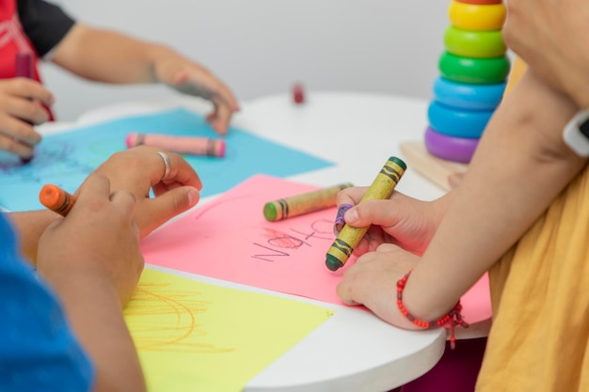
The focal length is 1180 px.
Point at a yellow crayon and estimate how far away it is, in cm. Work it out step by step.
Pixel: (372, 194)
Edge pixels: (329, 269), (399, 159)
Size in pixels = sqrt((399 - 329)^2 + (269 - 159)^2) = 130 px
Real size ≈ 10.2 cm
Depth = focal length * real size / size in pixels = 1180 * 10.2 / 130 = 92.6 cm
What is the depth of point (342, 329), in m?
0.851
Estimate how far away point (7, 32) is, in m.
1.308
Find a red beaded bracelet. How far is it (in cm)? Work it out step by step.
Pixel: (438, 322)
Edge pixels: (397, 292), (467, 327)
Size in pixels = sqrt((467 - 397)^2 + (327 - 292)^2) = 78 px
Real size ≈ 5.7 cm
Depth = focal length * real size / size in pixels = 1180 * 5.7 / 78 = 86.2 cm
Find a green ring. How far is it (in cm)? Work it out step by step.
Pixel: (473, 69)
Edge pixels: (437, 65), (508, 71)
Size in pixels = sqrt((508 - 437)^2 + (71 - 65)^2) = 71 px
Real size ≈ 6.7 cm
Depth = focal length * real size / size in pixels = 1180 * 6.7 / 71 = 111.4 cm
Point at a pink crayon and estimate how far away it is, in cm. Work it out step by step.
Pixel: (179, 144)
Edge pixels: (125, 138), (224, 148)
Size in pixels = sqrt((224 - 125)^2 + (148 - 138)^2) = 100 px
Real size ≈ 9.7 cm
Depth = focal length * real size / size in pixels = 1180 * 9.7 / 100 = 114.5 cm
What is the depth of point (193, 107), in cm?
131.8
